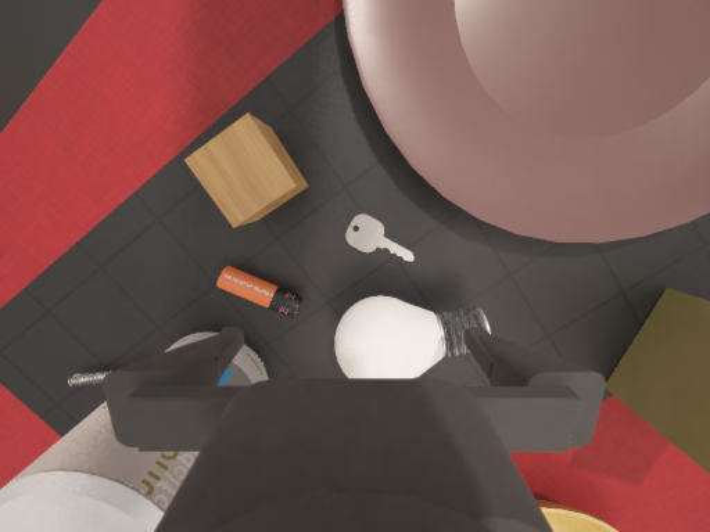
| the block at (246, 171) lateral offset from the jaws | 51 mm to the left |
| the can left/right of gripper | left |
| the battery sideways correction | 57 mm to the left |
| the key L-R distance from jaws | 12 mm to the right |
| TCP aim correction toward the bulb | 23 mm to the right / 10 mm down |
